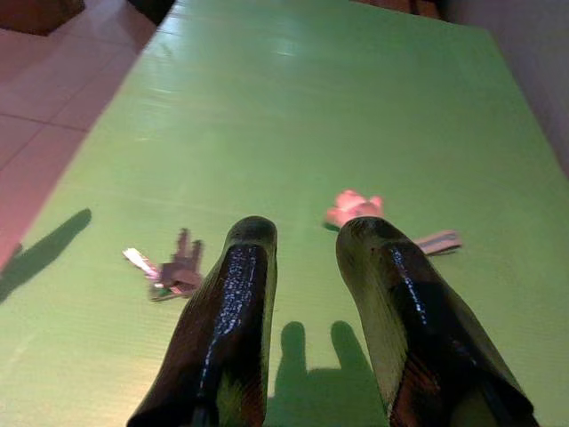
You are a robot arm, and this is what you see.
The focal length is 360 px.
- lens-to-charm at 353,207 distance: 9.9 in
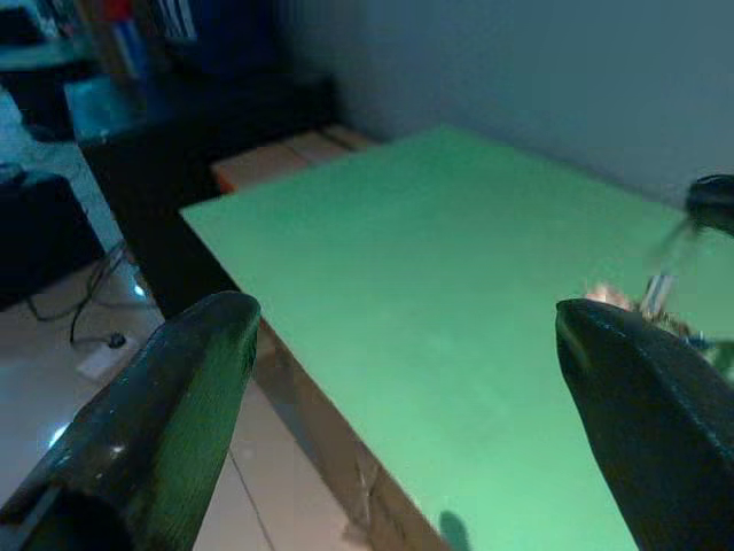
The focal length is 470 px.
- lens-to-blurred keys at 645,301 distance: 15.2 in
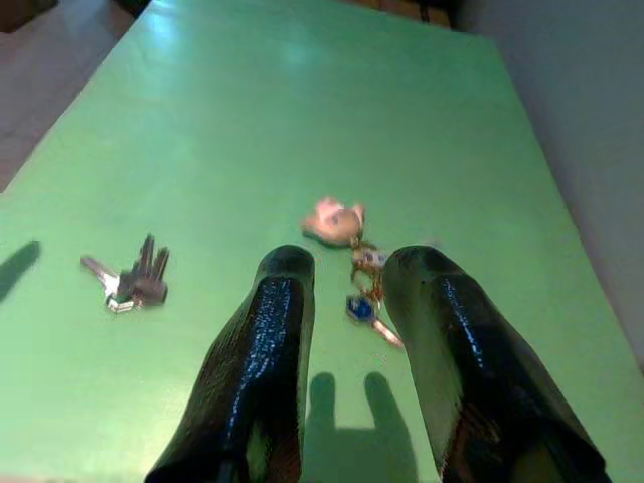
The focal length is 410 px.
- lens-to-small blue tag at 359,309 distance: 9.9 in
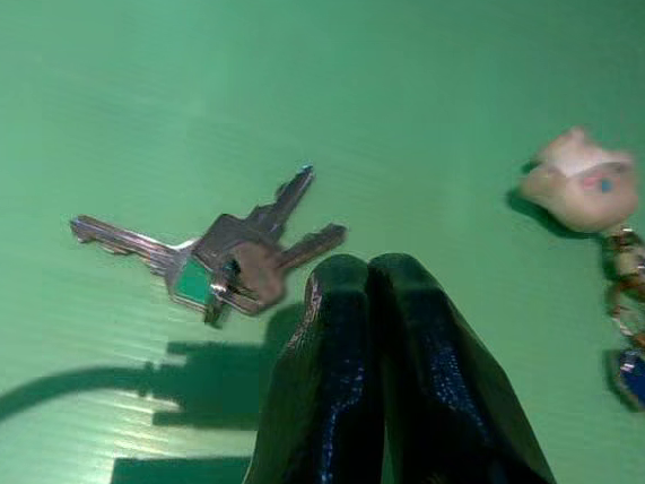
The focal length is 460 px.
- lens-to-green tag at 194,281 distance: 4.7 in
